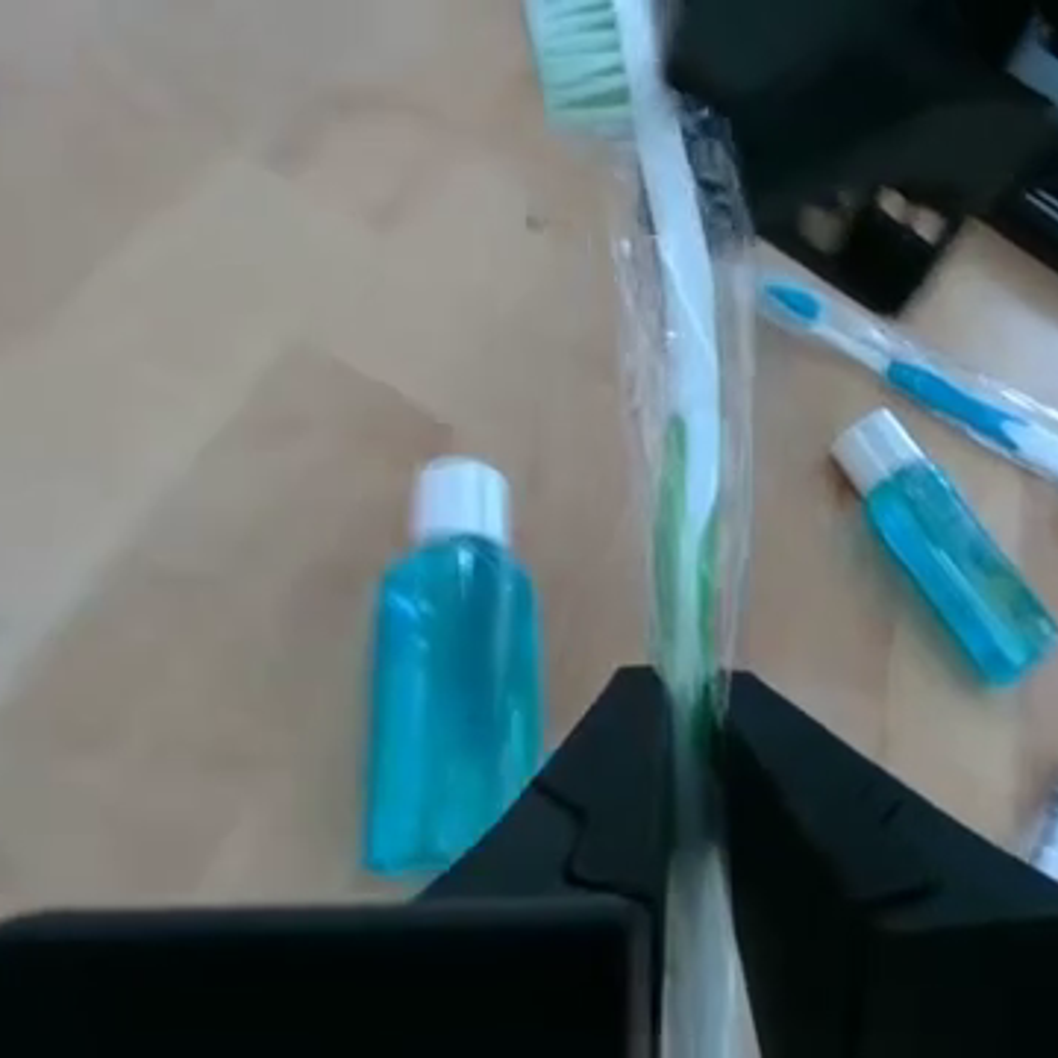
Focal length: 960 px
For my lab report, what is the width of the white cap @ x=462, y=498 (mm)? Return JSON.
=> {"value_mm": 21}
